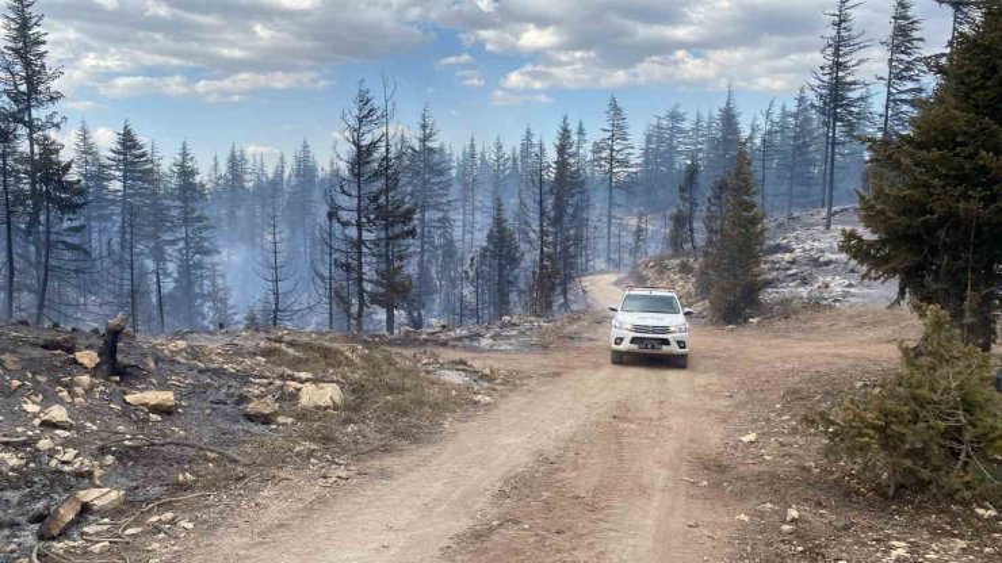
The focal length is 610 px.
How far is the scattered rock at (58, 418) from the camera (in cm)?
710.2
